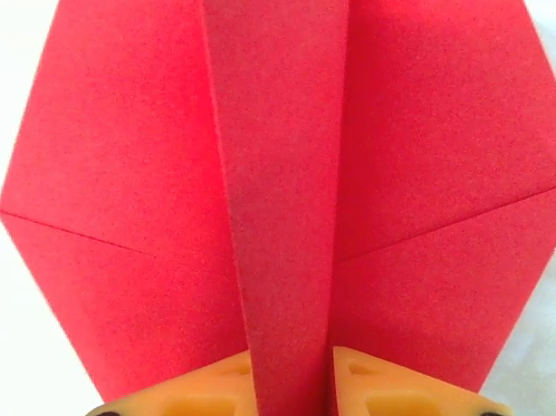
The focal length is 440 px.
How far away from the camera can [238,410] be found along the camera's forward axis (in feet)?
0.216

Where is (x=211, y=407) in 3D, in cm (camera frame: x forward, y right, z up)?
(7.1, -1.1, -3.2)

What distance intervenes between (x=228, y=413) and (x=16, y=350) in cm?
6.3

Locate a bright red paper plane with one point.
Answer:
(277, 129)

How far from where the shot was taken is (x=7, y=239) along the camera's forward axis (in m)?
0.102

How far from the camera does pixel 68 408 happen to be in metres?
0.102

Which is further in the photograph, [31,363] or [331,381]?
[31,363]

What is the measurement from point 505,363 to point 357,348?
3.1 cm

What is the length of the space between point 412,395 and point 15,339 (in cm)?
8.8

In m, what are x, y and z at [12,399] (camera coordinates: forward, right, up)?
(0.104, -0.061, -0.044)

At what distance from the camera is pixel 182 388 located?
72mm

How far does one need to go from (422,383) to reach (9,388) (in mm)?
93

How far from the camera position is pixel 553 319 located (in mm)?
87

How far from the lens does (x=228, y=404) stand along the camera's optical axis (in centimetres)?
6.9

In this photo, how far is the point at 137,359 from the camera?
0.095m

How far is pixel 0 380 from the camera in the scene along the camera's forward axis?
0.104m
